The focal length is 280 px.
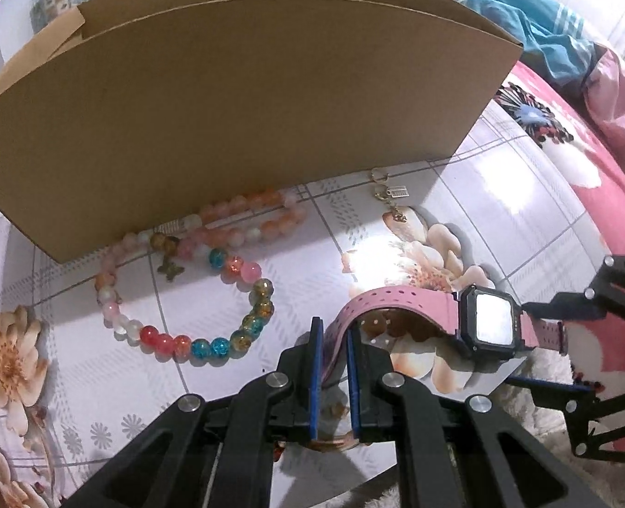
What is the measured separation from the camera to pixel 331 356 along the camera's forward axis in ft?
0.372

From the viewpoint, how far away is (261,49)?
7.6 cm

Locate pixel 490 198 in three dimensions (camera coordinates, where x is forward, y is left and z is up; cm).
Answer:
(18.3, -13.5, 4.3)

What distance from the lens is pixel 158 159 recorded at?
4.04 inches

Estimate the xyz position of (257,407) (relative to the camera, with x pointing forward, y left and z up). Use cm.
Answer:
(6.7, 1.5, -4.1)

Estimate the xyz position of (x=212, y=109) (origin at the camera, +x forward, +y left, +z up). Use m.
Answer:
(0.093, 0.039, 0.055)

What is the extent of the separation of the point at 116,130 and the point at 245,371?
113mm

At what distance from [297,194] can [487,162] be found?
167 mm

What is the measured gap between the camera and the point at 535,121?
218 millimetres

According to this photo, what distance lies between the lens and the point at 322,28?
0.075m

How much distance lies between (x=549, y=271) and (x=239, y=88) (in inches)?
9.19

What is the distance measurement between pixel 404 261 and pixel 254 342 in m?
0.090

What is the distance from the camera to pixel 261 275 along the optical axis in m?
0.137

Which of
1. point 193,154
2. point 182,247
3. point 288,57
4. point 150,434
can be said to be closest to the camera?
point 150,434

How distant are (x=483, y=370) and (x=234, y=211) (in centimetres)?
16.3

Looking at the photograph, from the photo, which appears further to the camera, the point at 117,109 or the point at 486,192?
the point at 486,192

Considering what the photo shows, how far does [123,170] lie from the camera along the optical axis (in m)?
0.097

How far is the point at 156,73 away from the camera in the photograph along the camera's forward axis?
6.8cm

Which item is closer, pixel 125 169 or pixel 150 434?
pixel 150 434

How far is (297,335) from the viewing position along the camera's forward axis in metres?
0.127

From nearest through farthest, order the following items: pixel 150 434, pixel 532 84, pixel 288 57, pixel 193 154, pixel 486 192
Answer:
1. pixel 150 434
2. pixel 288 57
3. pixel 193 154
4. pixel 486 192
5. pixel 532 84

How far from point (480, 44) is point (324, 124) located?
9.3 cm

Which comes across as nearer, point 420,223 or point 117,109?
point 117,109
